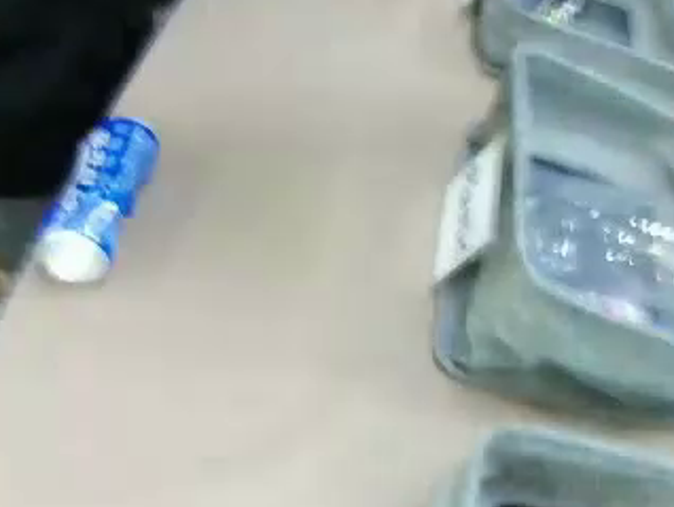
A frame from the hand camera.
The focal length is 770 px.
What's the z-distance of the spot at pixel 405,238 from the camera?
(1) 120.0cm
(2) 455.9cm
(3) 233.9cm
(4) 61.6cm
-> 4
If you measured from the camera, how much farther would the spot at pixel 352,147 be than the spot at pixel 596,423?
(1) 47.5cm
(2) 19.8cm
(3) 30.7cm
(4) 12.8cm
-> 4
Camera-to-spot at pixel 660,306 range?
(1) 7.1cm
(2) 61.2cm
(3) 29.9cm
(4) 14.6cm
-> 2
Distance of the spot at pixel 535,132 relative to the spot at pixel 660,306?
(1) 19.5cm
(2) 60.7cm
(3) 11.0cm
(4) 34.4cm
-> 1
